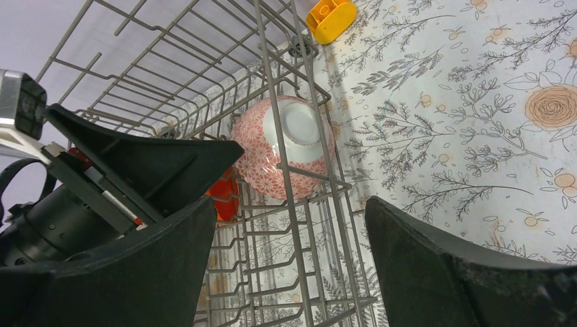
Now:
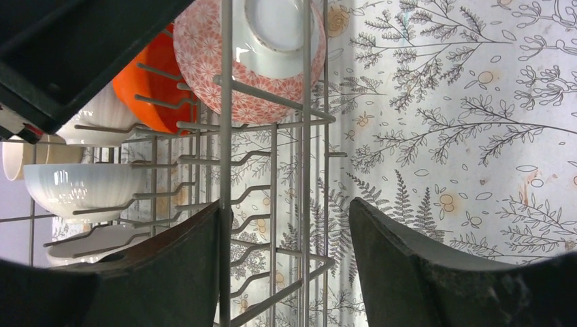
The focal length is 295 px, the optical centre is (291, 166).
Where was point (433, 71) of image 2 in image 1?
[407, 158]
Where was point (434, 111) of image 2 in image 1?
[414, 186]
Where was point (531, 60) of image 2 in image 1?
[469, 143]
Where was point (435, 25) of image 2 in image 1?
[401, 127]
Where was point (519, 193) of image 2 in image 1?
[491, 238]
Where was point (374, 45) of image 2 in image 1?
[362, 145]
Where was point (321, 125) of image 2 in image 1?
[333, 208]
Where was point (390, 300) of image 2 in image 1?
on the gripper
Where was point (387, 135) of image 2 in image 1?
hidden
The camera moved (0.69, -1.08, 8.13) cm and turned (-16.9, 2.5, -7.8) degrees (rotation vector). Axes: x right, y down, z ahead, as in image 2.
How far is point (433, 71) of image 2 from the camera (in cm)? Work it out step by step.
In image 1: (407, 158)
Lens distortion: small
With the camera's turn undone = (407, 158) rotated by (16.9, -2.5, 7.8) degrees = (403, 85)
Parallax in x = 403 - 433 = -30 px
Pixels from centre = 403 - 291 = 112 px
Depth = (focal length × move right - pixels from centre × move ahead) / parallax = (295 × 0.69 - 112 × 8.13) / (-30) = (203.55 - 910.56) / (-30) = -707.01 / (-30) = 23.6 cm
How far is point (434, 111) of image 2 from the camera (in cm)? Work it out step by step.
In image 1: (414, 186)
Lens distortion: small
With the camera's turn undone = (414, 186) rotated by (16.9, -2.5, 7.8) degrees = (403, 114)
Parallax in x = 403 - 434 = -31 px
Pixels from centre = 403 - 291 = 112 px
Depth = (focal length × move right - pixels from centre × move ahead) / parallax = (295 × 0.69 - 112 × 8.13) / (-31) = (203.55 - 910.56) / (-31) = -707.01 / (-31) = 22.8 cm
